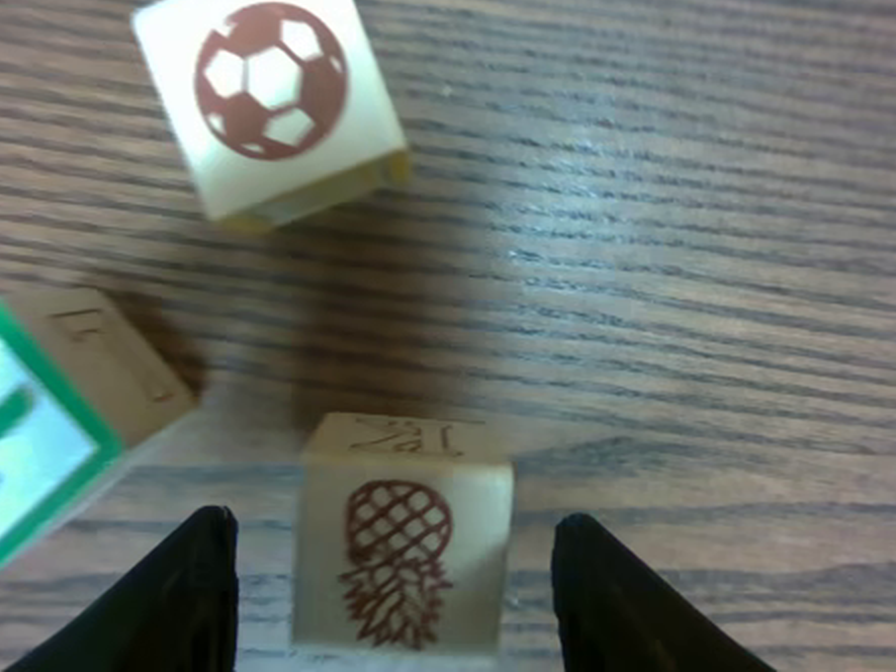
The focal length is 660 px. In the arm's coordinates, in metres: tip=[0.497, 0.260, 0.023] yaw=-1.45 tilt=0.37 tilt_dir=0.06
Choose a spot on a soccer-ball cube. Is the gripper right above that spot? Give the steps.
Soccer-ball cube: at (270, 65)
Going straight down, the gripper lands at: (413, 546)
Error right in the picture ≈ -0.020 m
Error up in the picture ≈ 0.068 m
Picture right, in the arm's axes = (cos(yaw), sin(yaw)) = (cos(-1.45), sin(-1.45)) = (0.121, -0.993)
Picture up, in the arm's axes = (-sin(yaw), cos(yaw)) = (0.993, 0.121)
Move = error right * picture right + error up * picture up = -0.020 * (0.121, -0.993) + 0.068 * (0.993, 0.121) = (0.065, 0.028) m
Target = tip + move = (0.497, 0.260) + (0.065, 0.028) = (0.562, 0.288) m
Distance to move = sqrt(0.065^2 + 0.028^2) = 0.071 m
Lined up (within 0.02 m)? 0.071 >= 0.02, so no
